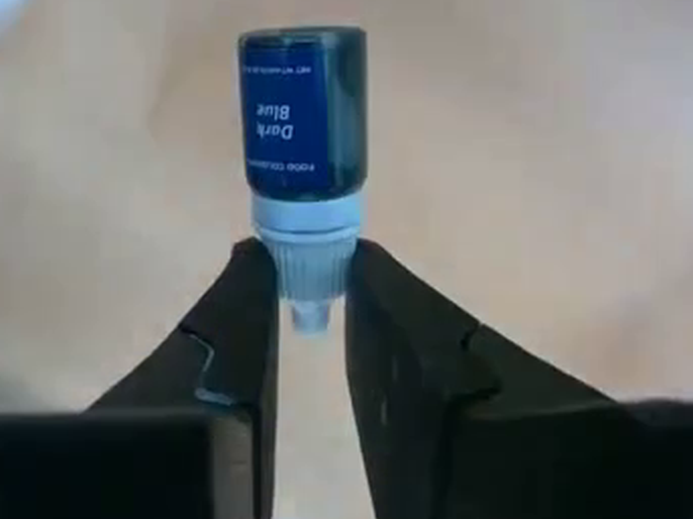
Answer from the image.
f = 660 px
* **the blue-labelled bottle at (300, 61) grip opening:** 0.016 m
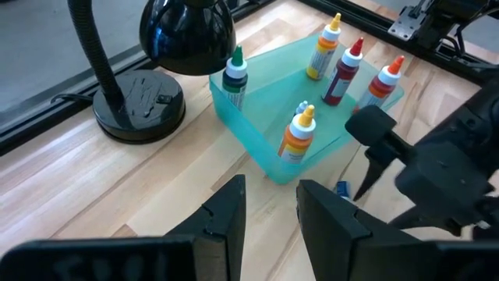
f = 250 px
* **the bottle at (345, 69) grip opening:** 0.032 m
